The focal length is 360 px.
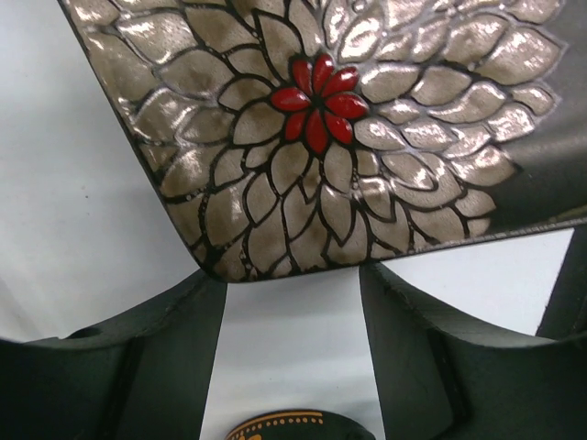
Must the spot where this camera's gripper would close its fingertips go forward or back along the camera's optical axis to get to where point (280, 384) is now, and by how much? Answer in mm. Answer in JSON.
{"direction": "forward", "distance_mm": 53}

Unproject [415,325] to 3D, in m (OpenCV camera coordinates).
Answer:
(0.027, 0.024, 0.082)

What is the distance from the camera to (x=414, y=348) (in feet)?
0.27

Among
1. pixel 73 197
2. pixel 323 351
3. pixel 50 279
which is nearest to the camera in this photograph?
pixel 73 197

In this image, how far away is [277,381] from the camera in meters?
0.20

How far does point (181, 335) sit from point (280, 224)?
0.04 metres

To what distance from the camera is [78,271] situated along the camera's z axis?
0.514ft

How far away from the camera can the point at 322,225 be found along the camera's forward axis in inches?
4.38

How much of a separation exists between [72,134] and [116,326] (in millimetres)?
80

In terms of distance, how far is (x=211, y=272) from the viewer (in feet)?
0.36

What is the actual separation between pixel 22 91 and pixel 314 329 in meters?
0.15

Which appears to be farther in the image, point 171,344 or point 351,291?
point 351,291

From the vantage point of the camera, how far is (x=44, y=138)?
0.409 feet

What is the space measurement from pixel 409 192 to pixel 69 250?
0.455 ft

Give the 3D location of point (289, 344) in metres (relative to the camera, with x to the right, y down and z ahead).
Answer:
(-0.004, 0.063, 0.185)

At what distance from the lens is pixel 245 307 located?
17.0 centimetres

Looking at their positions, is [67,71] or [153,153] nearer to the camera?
[153,153]

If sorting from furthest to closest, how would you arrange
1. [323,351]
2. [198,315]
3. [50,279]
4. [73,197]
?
[323,351]
[50,279]
[73,197]
[198,315]

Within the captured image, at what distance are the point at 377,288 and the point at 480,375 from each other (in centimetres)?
6.6

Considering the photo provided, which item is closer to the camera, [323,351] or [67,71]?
[67,71]

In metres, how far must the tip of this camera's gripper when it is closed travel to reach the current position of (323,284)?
0.02

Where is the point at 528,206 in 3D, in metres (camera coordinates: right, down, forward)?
(0.072, -0.005, 0.110)

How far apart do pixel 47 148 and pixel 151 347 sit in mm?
95

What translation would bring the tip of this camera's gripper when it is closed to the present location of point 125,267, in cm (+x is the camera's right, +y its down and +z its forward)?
(-7.3, 0.2, 0.6)

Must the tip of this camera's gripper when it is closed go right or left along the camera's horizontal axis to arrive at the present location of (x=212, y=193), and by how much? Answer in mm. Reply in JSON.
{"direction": "left", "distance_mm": 22}

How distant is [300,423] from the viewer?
0.691 feet

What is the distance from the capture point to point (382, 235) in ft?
0.37
